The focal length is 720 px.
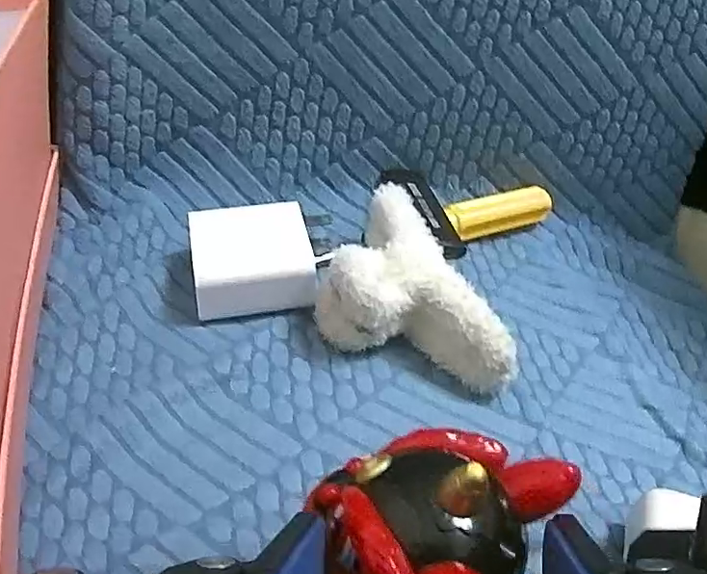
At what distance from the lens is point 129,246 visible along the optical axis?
0.334 metres

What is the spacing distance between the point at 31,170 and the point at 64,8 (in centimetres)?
8.1

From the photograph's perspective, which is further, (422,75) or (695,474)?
(422,75)

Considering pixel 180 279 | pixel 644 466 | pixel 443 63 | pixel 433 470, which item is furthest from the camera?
pixel 443 63

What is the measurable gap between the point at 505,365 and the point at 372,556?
167mm

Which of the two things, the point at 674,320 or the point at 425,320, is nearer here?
the point at 425,320

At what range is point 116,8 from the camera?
0.304 meters

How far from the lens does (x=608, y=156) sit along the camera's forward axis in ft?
1.292

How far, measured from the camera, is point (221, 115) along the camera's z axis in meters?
0.357

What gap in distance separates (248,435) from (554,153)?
238 mm

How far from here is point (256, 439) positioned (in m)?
0.263

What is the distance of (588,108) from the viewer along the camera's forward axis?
0.377m

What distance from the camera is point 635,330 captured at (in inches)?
13.93

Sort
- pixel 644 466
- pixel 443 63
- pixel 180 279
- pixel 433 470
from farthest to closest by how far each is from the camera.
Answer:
pixel 443 63
pixel 180 279
pixel 644 466
pixel 433 470

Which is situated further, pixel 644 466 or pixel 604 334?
pixel 604 334

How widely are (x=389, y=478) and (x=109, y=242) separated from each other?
230 mm

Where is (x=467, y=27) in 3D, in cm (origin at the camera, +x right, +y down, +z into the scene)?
(5.4, -13.1, 34.6)

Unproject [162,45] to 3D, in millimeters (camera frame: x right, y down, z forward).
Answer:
(-92, -115, 325)

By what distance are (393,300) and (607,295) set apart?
0.467 feet

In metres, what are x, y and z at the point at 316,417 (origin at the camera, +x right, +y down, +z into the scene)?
(-0.015, 0.050, 0.278)

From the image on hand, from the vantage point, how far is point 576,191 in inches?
16.08

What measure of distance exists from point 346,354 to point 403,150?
13.3cm

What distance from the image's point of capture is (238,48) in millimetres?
337
